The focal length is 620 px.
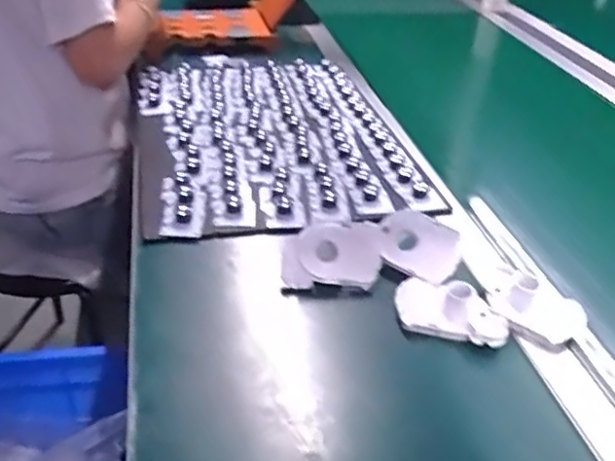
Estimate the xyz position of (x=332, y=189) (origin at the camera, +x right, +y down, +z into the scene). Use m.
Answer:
(0.030, -0.050, 0.750)

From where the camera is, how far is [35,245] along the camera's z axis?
101.1 cm

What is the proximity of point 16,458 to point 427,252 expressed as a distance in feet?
1.867

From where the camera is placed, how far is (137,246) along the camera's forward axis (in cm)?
65.4

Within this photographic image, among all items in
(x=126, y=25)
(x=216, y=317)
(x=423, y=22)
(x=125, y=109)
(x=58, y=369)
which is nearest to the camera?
(x=216, y=317)

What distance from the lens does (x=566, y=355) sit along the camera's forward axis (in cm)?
57.3

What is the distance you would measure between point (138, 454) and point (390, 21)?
4.181 ft

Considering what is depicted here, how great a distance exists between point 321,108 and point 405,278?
1.291 ft

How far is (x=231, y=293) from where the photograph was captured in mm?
602

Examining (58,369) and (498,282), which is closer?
(498,282)

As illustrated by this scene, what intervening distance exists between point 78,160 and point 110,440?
484 millimetres

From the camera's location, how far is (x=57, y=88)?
973mm

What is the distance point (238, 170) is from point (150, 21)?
0.374 m

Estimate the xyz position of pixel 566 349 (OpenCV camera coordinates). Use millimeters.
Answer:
(240, 110, 579)

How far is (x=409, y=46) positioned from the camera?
1.523 m

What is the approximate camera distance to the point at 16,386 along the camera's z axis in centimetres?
74.8

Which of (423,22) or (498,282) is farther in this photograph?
(423,22)

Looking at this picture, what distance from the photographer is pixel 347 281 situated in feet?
2.035

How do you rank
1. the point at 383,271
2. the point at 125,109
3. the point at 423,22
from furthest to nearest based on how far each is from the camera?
the point at 423,22 > the point at 125,109 > the point at 383,271

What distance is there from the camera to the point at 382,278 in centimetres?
62.5

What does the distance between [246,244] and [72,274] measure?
510 millimetres

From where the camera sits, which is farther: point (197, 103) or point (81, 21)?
point (197, 103)

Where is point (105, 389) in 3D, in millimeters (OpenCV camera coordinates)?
(-256, 202, 779)
